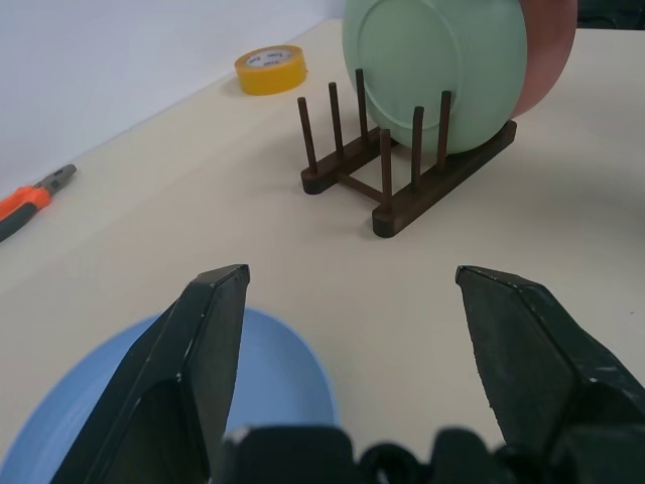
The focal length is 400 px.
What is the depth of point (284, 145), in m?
0.46
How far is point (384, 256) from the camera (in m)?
0.32
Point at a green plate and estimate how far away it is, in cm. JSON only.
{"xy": [417, 49], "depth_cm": 31.8}
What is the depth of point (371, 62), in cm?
35.3
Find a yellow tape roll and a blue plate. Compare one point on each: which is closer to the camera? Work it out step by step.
Yellow tape roll: pixel (269, 70), depth ≈ 56.6 cm
Blue plate: pixel (283, 388), depth ≈ 23.7 cm
Depths: 23.7 < 56.6
Answer: blue plate
